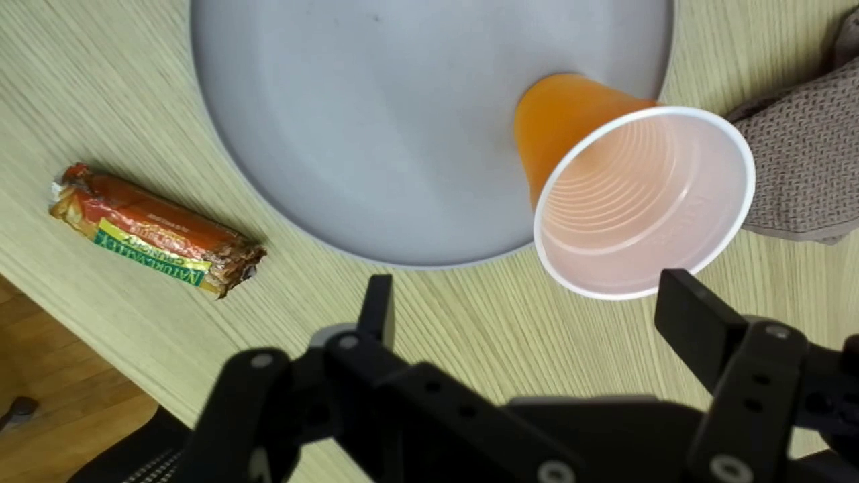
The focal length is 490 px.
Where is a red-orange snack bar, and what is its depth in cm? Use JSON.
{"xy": [155, 225], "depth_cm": 29.8}
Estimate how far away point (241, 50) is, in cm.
27.2
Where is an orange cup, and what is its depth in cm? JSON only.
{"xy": [577, 127], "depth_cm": 20.4}
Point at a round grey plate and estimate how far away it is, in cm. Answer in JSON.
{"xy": [376, 147], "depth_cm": 30.8}
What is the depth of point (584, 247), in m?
0.240
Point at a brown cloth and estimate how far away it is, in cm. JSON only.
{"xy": [805, 154], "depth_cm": 30.7}
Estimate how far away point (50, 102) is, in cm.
28.5
